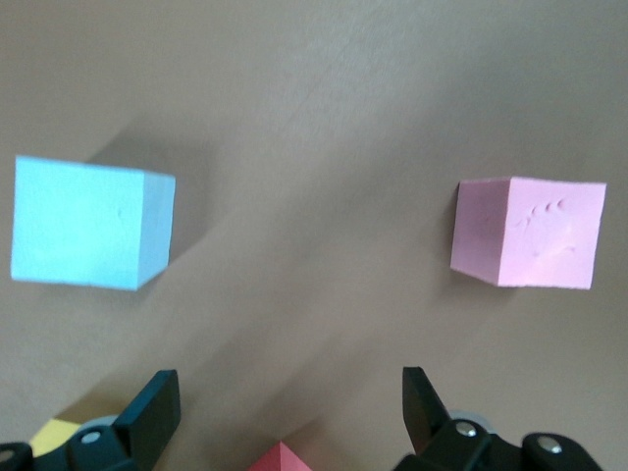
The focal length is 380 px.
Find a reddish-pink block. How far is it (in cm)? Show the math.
Pixel: (526, 231)
Edges: (523, 285), (531, 179)
Apparent span = √((531 − 523)² + (285 − 179)²) = 106 px
Real span ≈ 6.1 cm
Depth = focal length × real span ÷ apparent span = 380 × 6.1 ÷ 106 = 21.9 cm
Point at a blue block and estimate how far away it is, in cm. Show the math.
Pixel: (92, 225)
Edges: (86, 285), (96, 164)
Apparent span = √((96 − 86)² + (285 − 164)²) = 121 px
Real span ≈ 6.1 cm
Depth = focal length × real span ÷ apparent span = 380 × 6.1 ÷ 121 = 19.2 cm
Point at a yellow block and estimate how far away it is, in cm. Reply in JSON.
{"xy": [57, 431], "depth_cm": 24.3}
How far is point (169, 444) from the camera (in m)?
0.262
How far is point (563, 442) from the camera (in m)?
0.095
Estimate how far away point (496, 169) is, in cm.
27.0
